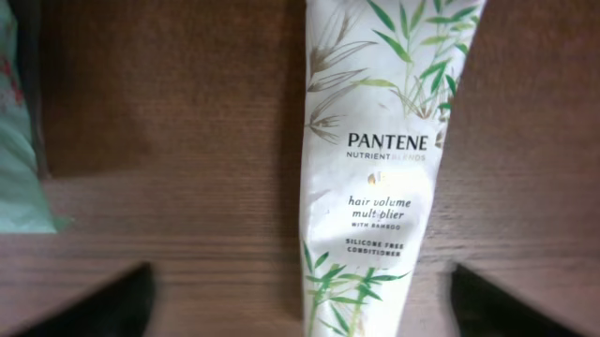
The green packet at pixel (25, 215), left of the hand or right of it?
Measured against the claw, the green packet at pixel (25, 215) lies left.
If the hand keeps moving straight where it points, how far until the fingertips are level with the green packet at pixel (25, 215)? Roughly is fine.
Along the tool axis, the green packet at pixel (25, 215) sits beyond the tool tip by 4 centimeters.
